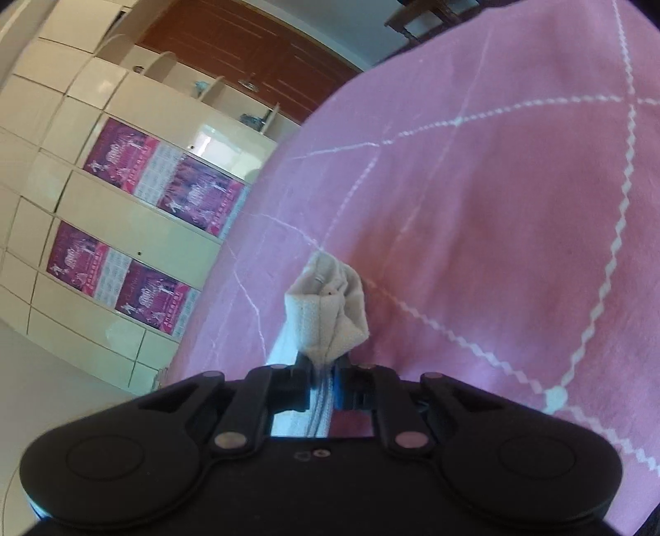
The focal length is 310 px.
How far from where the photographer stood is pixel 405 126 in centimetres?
28.8

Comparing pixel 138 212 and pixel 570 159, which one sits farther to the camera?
pixel 138 212

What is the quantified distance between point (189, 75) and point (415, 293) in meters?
2.590

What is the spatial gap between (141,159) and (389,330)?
2.030 m

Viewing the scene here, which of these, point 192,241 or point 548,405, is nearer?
point 548,405

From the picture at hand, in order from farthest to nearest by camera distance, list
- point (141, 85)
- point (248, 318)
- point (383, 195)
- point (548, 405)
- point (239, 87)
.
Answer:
1. point (239, 87)
2. point (141, 85)
3. point (248, 318)
4. point (383, 195)
5. point (548, 405)

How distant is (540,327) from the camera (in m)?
0.107

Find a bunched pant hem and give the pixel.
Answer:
[330, 309]

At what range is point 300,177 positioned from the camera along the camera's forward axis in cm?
57.2

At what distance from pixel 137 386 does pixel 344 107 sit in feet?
7.595

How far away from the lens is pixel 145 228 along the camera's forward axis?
1726mm

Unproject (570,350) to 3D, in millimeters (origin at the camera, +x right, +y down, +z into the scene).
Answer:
(97, 27, 91)

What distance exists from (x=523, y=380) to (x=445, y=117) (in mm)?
228

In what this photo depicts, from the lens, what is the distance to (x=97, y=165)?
1.493 metres

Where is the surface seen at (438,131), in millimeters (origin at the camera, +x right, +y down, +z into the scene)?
(98, -131, 232)

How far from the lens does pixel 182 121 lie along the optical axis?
1.639 meters

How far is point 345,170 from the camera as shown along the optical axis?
1.273ft

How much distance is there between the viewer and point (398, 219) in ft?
0.769
